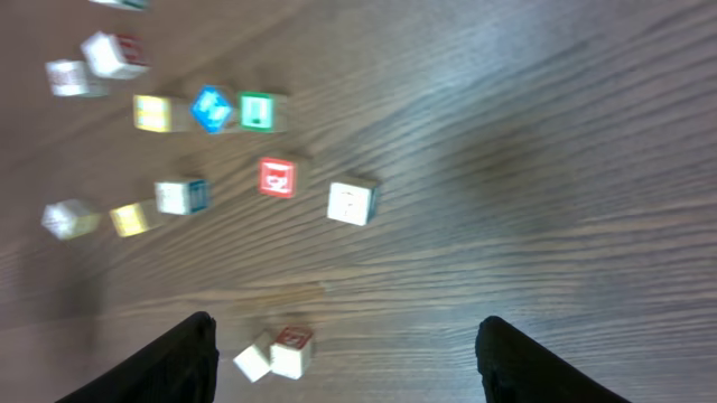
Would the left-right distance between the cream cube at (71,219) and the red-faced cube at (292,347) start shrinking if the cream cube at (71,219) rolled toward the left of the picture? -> No
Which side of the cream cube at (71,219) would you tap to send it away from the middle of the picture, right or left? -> Right
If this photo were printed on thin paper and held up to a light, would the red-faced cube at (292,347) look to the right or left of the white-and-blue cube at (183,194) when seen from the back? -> Left
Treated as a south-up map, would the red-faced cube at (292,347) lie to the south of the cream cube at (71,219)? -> No
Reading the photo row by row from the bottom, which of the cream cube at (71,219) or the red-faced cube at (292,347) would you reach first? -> The red-faced cube
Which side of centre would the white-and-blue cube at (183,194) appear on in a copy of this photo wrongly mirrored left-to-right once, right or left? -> Right
